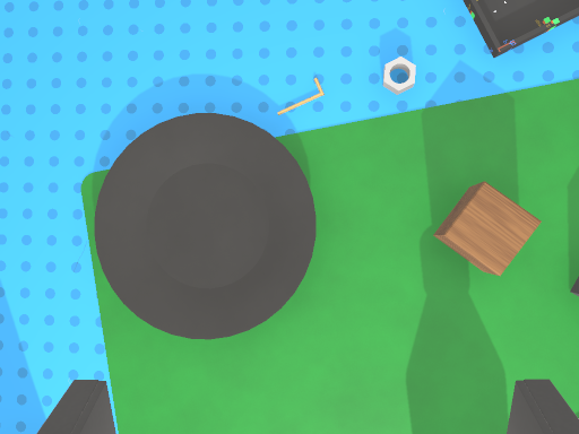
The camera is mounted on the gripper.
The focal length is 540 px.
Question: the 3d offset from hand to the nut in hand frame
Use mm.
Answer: Right: 83 mm / up: 28 mm / forward: 384 mm.

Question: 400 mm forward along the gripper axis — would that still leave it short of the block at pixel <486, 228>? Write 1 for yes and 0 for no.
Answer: 0

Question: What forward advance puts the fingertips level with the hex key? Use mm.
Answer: 384 mm.

